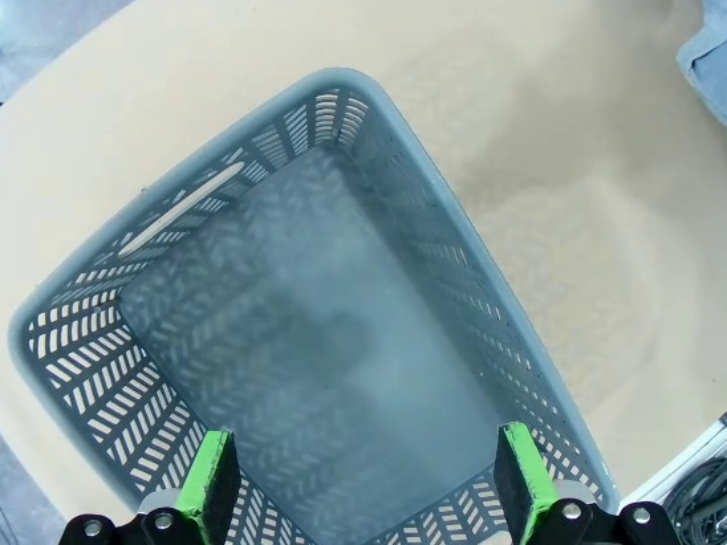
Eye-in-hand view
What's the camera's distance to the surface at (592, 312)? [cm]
35.7 cm.
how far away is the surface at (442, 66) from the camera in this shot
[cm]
32.1 cm.
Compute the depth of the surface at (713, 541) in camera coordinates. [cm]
56.8 cm.
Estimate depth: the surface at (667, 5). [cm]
33.0 cm.
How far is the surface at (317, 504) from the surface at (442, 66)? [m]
0.348 m.
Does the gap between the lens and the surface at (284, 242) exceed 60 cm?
No.
